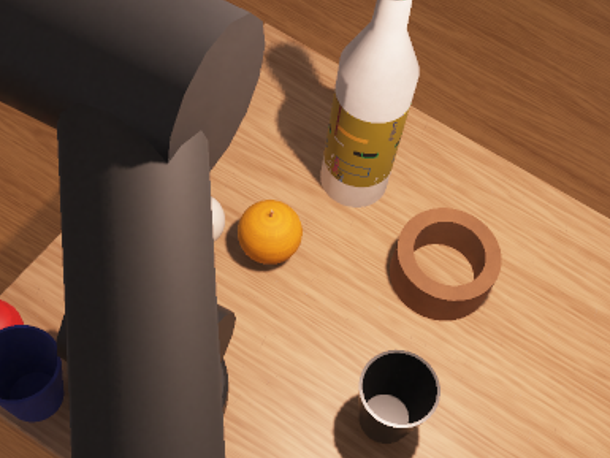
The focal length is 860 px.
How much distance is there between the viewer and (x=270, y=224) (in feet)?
2.823

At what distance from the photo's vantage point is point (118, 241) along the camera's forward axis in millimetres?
410

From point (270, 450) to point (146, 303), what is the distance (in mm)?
434

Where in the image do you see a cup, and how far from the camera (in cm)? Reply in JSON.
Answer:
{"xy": [396, 395], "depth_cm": 83.2}

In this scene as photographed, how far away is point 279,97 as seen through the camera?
102.2 cm

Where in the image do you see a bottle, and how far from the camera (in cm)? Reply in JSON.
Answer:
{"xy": [373, 95], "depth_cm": 79.2}

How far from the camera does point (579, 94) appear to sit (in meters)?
2.228

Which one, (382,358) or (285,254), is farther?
(285,254)

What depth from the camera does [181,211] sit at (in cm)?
42.3

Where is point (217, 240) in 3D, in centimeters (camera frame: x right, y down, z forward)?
(-9.2, 1.2, 91.6)

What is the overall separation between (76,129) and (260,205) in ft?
1.499

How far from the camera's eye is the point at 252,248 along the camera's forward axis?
866 mm

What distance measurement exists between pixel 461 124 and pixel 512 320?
4.299 ft

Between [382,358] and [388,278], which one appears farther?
[388,278]

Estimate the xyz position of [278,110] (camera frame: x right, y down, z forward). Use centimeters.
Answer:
(-3.1, -13.8, 101.2)

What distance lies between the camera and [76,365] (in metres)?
0.416

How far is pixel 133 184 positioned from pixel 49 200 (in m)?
1.593

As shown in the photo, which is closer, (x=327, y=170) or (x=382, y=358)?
(x=382, y=358)

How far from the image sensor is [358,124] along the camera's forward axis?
83.0 centimetres
